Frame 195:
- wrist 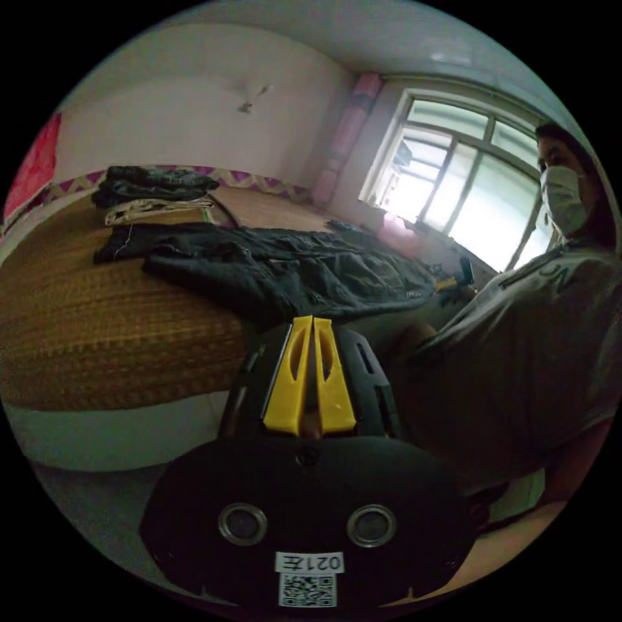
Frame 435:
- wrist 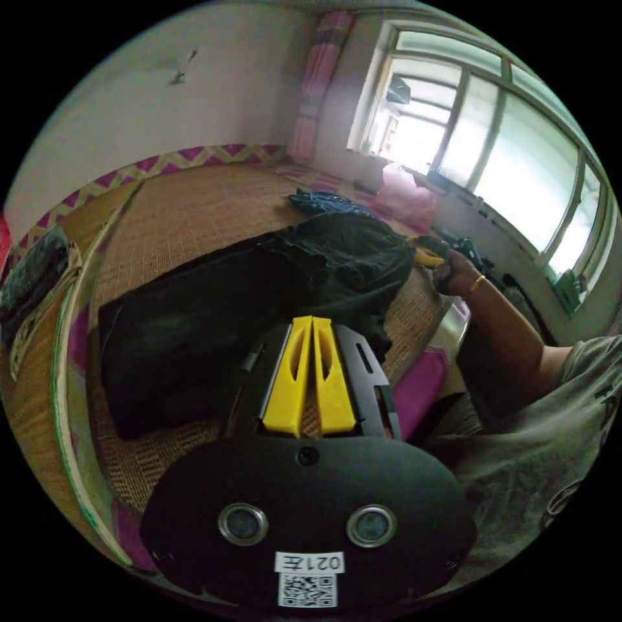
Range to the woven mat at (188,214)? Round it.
about 0.5 metres
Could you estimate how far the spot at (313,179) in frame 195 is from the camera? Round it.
about 2.1 metres
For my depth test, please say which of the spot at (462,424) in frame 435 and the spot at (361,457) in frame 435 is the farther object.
the spot at (462,424) in frame 435
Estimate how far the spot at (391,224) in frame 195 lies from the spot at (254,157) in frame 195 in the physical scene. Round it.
about 1.7 metres
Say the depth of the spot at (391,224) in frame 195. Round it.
about 1.4 metres
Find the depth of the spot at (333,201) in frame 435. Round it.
about 0.6 metres
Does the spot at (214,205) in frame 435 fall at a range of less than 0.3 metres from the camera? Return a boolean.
false
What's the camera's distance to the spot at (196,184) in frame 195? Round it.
about 0.5 metres
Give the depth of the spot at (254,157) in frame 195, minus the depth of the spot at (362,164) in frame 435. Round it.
0.3 metres
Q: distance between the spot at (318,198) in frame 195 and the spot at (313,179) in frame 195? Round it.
about 0.4 metres
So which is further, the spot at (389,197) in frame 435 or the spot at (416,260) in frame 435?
the spot at (389,197) in frame 435
